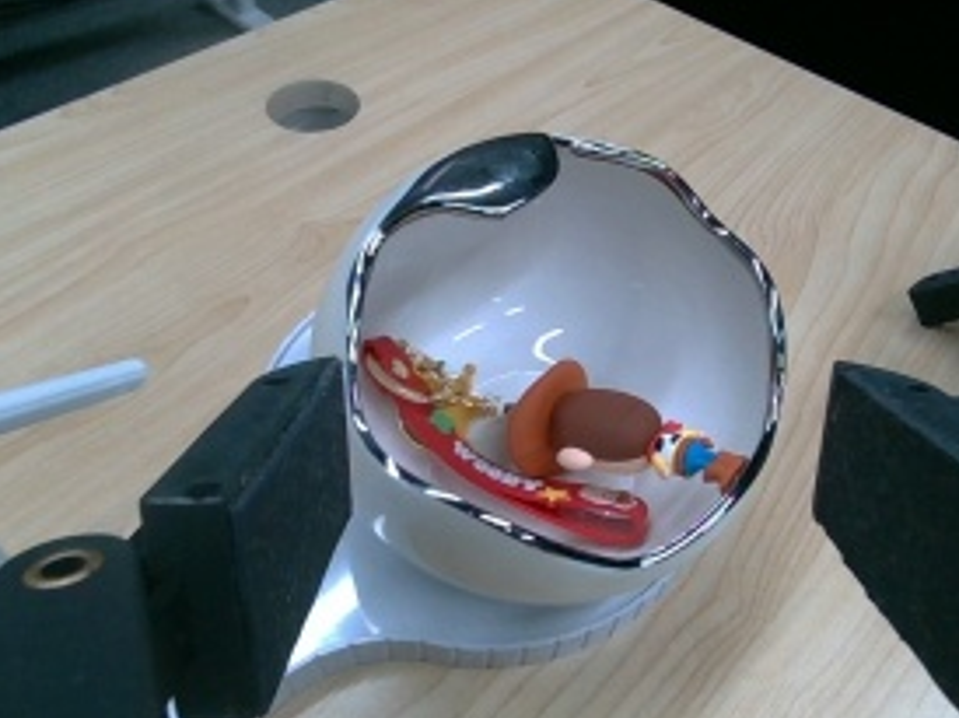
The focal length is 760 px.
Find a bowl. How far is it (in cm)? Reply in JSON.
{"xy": [551, 323], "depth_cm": 27.1}
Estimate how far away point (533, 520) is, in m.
0.231
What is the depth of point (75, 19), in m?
1.648
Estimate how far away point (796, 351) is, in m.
0.327
